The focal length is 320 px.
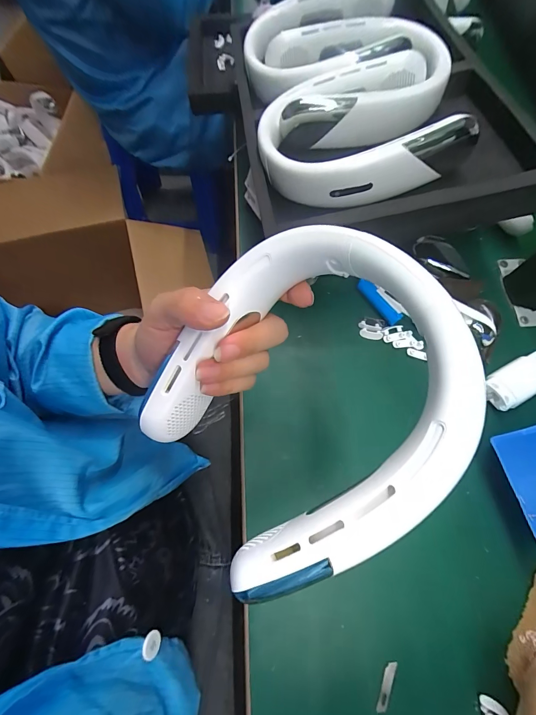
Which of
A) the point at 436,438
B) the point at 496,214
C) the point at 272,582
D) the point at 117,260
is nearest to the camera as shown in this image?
the point at 436,438

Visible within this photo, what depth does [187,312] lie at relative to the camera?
0.194 metres

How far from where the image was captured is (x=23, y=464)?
23.1 centimetres

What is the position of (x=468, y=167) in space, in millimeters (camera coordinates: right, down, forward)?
(201, -191, 322)

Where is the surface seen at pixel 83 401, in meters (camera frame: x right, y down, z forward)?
(-0.183, 0.043, 0.317)

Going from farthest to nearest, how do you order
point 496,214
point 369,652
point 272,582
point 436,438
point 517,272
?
point 517,272
point 496,214
point 369,652
point 272,582
point 436,438

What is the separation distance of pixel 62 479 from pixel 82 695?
142 mm

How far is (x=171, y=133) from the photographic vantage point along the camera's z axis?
1080mm

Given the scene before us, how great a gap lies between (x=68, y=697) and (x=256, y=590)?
160mm

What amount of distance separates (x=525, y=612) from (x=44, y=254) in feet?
4.657

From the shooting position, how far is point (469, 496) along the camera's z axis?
32.5 cm

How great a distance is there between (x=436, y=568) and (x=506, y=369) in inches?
8.91

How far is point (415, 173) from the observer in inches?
12.59

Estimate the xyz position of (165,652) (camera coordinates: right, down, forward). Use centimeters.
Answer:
(-9.6, 27.5, 29.8)

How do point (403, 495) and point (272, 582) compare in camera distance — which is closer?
point (403, 495)

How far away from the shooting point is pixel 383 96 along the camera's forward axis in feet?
1.159

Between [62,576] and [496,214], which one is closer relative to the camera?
[62,576]

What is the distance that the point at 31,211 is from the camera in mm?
1406

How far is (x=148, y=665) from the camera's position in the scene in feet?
0.911

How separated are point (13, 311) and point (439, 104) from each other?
53.7 centimetres

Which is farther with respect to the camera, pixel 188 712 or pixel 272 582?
pixel 188 712

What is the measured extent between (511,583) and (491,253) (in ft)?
1.272

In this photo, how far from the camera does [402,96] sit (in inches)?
13.97
